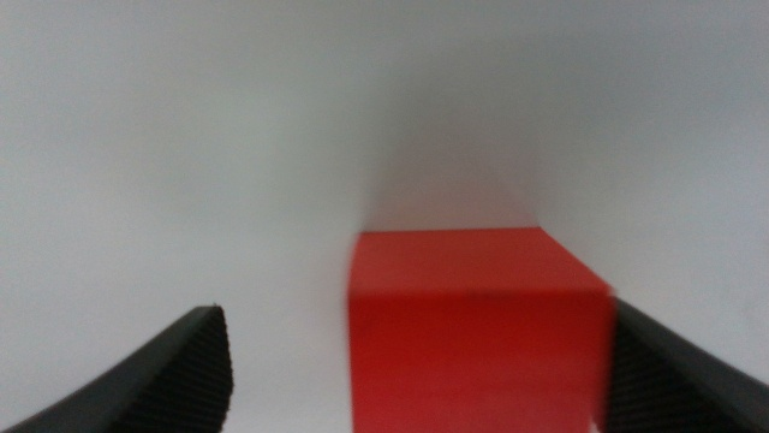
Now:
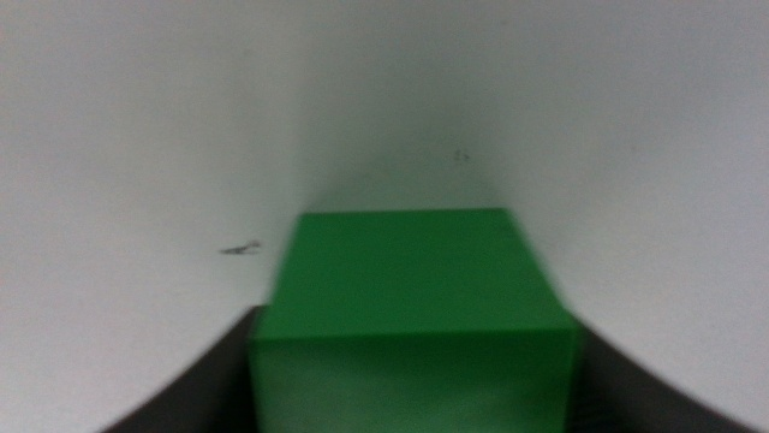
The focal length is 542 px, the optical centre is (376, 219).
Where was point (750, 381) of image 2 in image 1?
out of view
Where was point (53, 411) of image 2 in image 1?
out of view
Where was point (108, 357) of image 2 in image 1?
out of view
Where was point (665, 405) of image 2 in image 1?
on the gripper
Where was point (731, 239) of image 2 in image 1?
out of view
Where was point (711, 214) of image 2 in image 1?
out of view
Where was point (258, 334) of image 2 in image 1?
on the gripper
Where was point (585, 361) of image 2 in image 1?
on the gripper
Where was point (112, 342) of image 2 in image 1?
out of view
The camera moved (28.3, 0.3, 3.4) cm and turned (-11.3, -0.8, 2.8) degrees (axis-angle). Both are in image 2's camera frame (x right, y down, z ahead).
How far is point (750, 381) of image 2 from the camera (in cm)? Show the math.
Match in image 1: out of view, so can't triangulate
Depth by eye ≈ 14.5 cm
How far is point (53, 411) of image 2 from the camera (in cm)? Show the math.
Match in image 1: out of view, so can't triangulate
Depth by eye ≈ 14.3 cm
